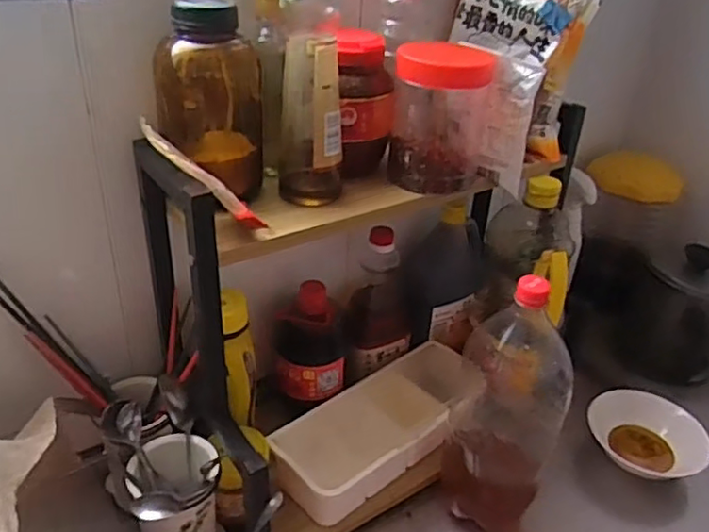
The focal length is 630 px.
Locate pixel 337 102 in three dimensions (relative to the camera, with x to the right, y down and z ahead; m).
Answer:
(-0.016, -0.150, 0.574)

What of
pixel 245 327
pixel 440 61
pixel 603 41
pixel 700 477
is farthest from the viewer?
pixel 603 41

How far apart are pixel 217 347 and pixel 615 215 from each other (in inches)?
30.57

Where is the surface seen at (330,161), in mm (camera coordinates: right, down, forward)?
(-23, -100, 601)

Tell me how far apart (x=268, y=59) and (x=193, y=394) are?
344mm

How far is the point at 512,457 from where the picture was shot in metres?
0.679

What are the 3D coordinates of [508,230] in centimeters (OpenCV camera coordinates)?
(19.3, -4.4, 78.2)

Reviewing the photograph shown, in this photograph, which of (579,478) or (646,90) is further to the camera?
(646,90)

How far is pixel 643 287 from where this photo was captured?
963 mm

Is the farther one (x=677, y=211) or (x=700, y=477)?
(x=677, y=211)

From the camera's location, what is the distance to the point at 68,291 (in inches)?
25.81

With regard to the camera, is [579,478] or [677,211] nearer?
[579,478]

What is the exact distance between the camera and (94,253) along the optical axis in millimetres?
652

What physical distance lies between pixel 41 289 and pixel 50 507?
0.818 feet

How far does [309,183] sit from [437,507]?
0.423 metres

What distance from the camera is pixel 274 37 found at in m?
0.597

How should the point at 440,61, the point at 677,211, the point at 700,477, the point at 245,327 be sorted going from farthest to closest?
the point at 677,211
the point at 700,477
the point at 245,327
the point at 440,61

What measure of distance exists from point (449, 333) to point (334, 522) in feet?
1.015

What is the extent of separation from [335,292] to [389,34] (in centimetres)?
33.0

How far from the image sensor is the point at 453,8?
0.746 m

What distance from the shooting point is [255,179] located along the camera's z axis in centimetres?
61.8

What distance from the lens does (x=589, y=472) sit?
34.10 inches

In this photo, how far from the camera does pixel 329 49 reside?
546 mm
